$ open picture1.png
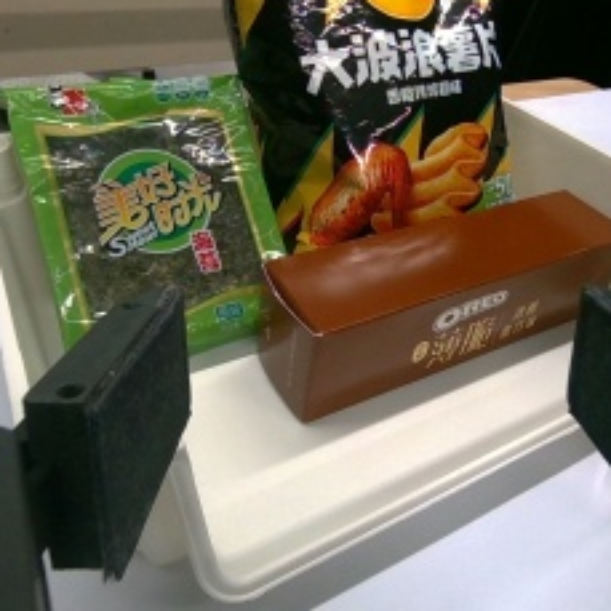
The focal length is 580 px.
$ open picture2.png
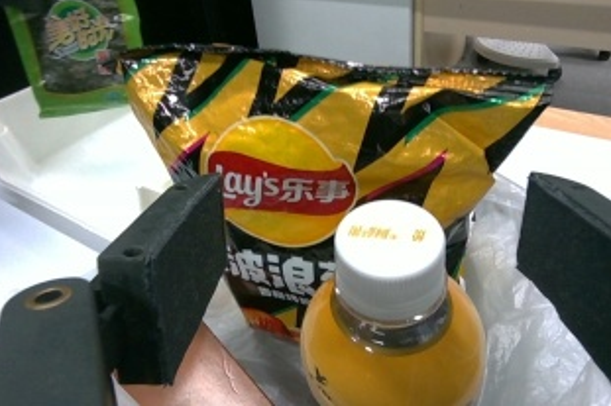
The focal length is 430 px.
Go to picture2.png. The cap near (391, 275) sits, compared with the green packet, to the right in the photo.
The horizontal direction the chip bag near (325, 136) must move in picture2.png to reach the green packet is left.
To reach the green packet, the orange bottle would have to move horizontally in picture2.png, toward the left.
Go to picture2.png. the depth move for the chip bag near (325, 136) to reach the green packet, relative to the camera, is farther
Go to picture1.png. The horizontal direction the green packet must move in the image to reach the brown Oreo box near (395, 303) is right.
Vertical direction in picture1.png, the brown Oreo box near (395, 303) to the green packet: up.
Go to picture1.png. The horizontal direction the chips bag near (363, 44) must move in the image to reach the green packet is left.
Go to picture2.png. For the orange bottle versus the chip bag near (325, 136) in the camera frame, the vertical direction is down.
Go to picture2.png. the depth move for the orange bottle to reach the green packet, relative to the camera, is farther
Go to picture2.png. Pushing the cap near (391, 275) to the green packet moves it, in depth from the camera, farther
